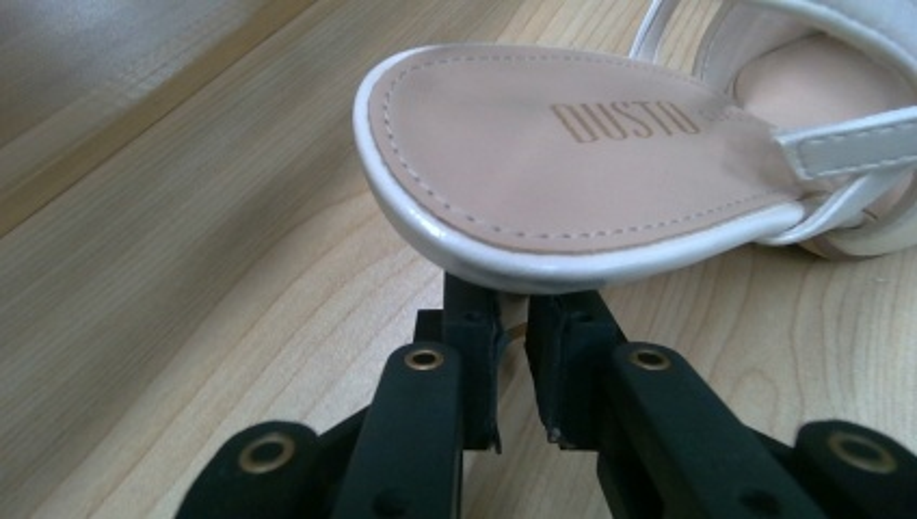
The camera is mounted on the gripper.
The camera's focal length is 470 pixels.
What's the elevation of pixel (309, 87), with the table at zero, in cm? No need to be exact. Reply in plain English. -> Measured up from the table, pixel (309, 87) is at 0 centimetres.
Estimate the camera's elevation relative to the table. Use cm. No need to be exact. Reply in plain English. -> The lens's height over the table is 11 centimetres.
